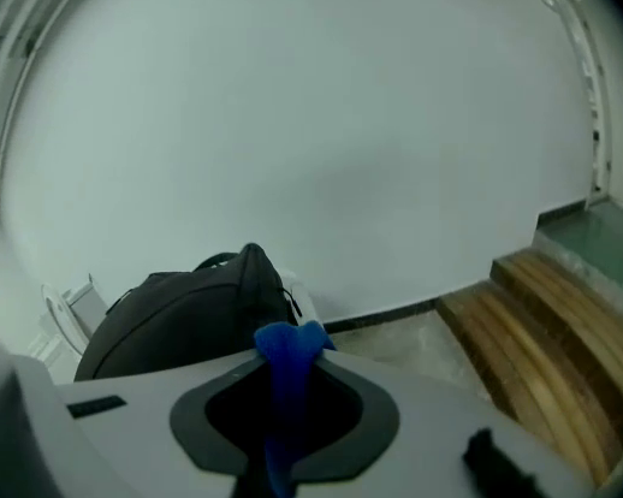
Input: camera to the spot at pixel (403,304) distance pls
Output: 79.6 cm
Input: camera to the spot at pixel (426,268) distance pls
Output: 73.6 cm
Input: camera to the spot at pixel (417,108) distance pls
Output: 49.4 cm
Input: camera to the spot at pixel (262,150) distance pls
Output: 54.1 cm
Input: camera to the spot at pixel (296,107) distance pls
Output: 49.1 cm
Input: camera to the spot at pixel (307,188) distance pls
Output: 59.8 cm
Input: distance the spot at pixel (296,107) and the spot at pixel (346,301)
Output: 76.8 cm
